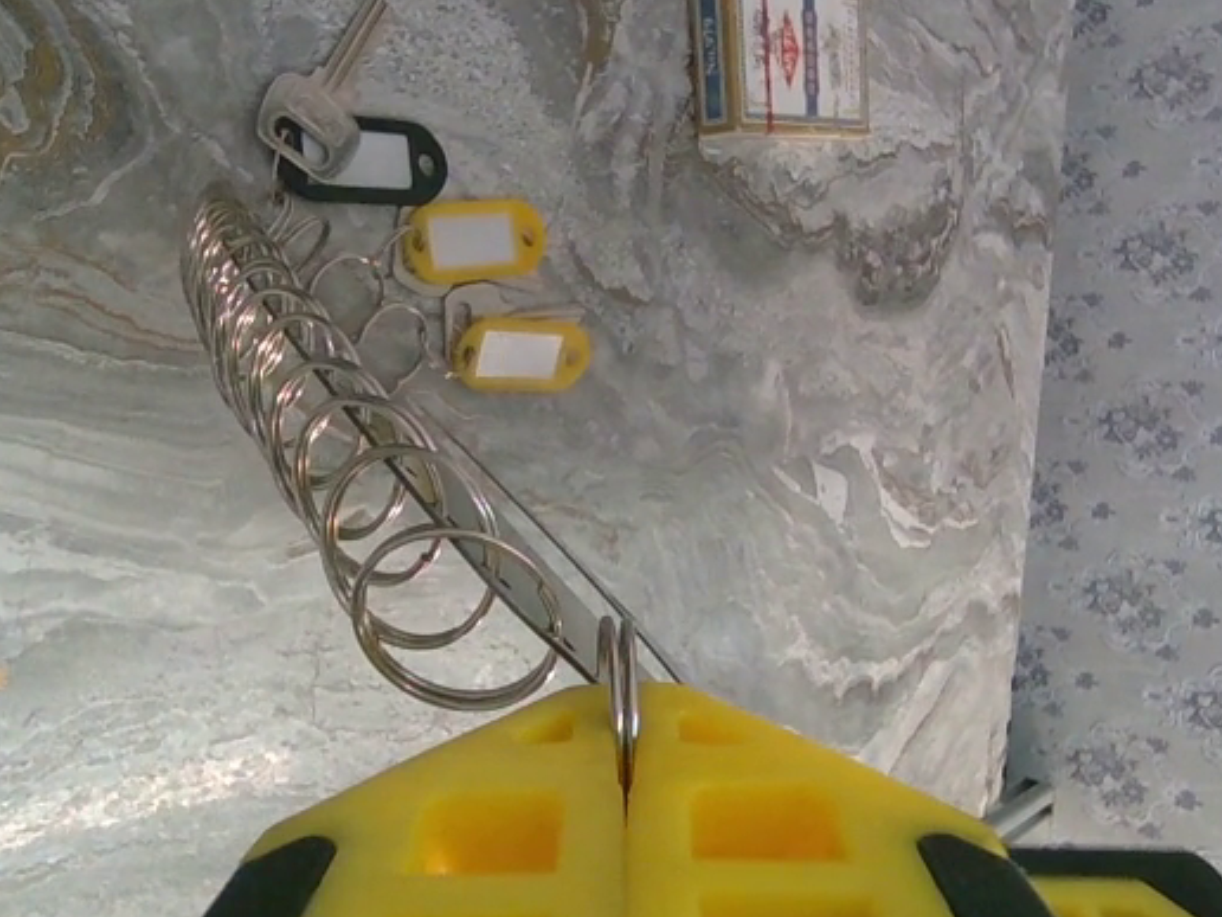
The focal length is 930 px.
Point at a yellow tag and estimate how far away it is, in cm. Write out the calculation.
Position in the image: (477, 240)
Endpoints: (472, 203), (475, 281)
Size in the image = √((475 − 472)² + (281 − 203)²) = 78 px
Real size ≈ 2.1 cm
Depth = focal length × real size ÷ size in the image = 930 × 2.1 ÷ 78 = 25.0 cm
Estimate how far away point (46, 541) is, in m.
0.19
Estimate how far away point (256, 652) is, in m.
0.23
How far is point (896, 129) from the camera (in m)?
0.42
